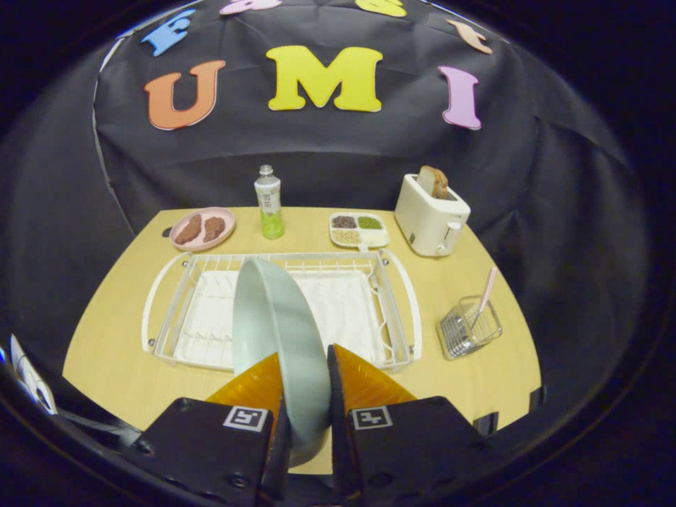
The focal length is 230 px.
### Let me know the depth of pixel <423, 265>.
556 mm

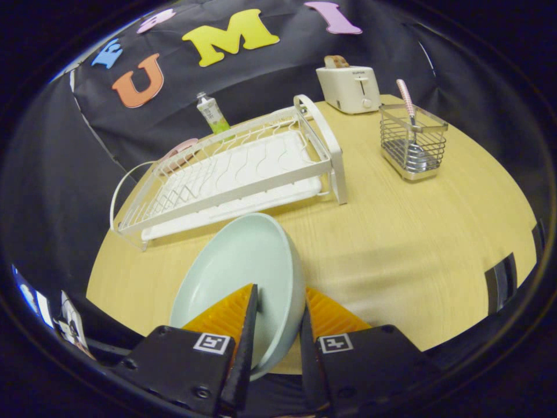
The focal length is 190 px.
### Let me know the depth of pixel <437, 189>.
196 mm

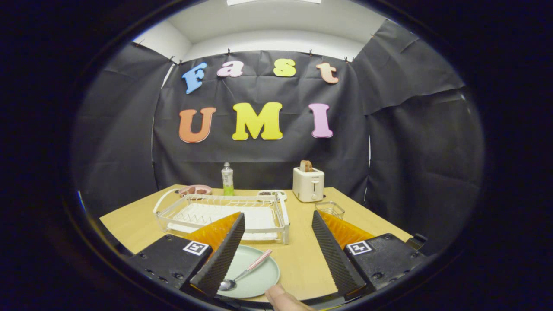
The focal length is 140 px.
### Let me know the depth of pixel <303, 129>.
952 mm

